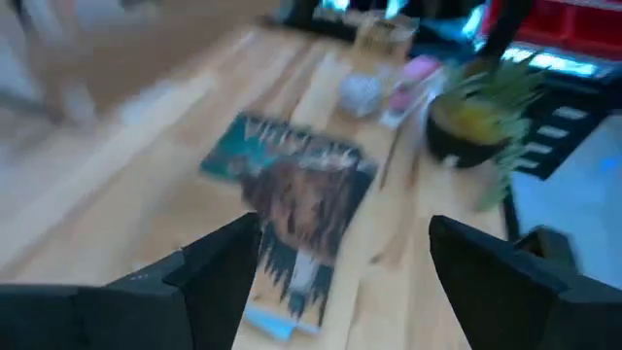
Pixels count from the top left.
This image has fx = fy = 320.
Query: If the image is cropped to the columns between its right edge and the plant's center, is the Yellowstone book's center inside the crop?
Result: No.
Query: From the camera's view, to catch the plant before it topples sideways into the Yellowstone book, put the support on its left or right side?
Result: Left.
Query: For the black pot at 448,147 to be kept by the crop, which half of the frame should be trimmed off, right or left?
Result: Left.
